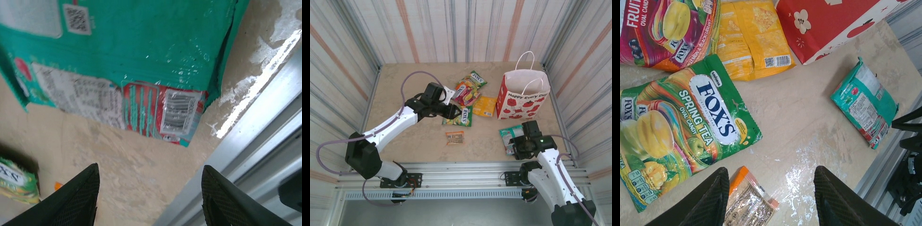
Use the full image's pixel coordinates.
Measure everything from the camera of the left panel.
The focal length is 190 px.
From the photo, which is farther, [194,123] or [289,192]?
[289,192]

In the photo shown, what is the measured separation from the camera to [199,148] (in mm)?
153

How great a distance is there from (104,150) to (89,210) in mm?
118

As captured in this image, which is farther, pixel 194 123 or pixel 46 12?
pixel 194 123

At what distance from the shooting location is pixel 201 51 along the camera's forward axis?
81 millimetres

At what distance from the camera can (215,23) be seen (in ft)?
0.240

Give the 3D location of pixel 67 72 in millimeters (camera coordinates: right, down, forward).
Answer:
(-47, -22, 106)

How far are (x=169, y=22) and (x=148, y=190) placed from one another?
0.644ft

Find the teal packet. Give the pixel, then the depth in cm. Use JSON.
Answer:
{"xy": [117, 56], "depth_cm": 9.0}

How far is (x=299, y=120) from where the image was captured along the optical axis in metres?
0.117

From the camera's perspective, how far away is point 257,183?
15.7 centimetres

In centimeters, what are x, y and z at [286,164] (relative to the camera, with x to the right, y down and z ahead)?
(10.0, 3.9, 13.4)

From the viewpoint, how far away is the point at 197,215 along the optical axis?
22.5 centimetres

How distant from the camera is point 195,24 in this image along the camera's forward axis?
2.91 inches

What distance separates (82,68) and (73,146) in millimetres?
144

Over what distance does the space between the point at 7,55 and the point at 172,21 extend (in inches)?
4.32

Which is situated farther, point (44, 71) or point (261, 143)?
point (261, 143)

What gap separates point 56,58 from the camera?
102 millimetres
